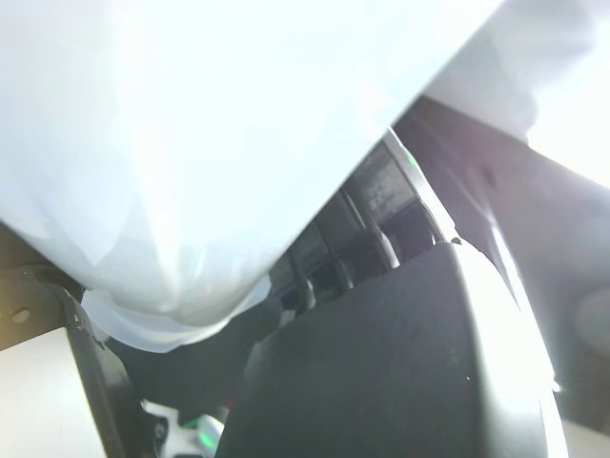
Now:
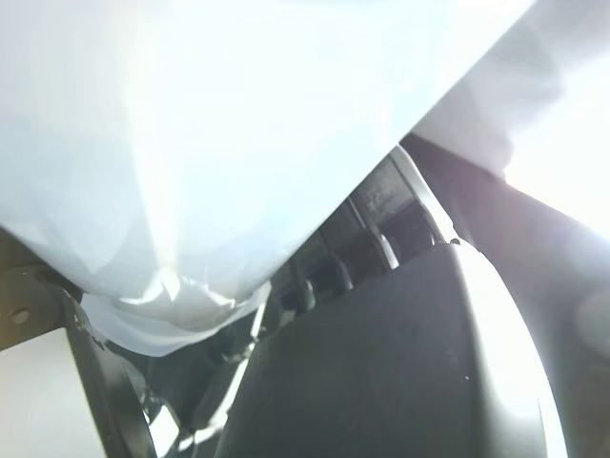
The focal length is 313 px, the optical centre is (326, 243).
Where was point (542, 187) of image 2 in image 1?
[566, 149]
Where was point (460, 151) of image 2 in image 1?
[479, 113]
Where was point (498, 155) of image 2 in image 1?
[521, 115]
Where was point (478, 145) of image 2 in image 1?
[499, 106]
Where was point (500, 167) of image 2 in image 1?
[524, 129]
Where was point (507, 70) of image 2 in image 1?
[533, 22]
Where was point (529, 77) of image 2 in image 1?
[556, 29]
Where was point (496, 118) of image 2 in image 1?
[519, 76]
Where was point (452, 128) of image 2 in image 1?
[471, 89]
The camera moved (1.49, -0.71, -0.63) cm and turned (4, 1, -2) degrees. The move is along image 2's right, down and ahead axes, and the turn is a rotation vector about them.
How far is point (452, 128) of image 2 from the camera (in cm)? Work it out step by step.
Match in image 1: (471, 89)
Lens distortion: small
With the camera's turn undone = (471, 89) rotated by (-4, -1, 2) degrees = (465, 121)
Shift in x = 465 - 452 = 13 px
Pixels from centre = 465 - 326 = 139 px
Depth = (focal length × move right - pixels from centre × move ahead) / shift = (313 × 1.49 - 139 × (-0.63)) / 13 = (466.37 - (-87.57)) / 13 = 553.94 / 13 = 42.6 cm
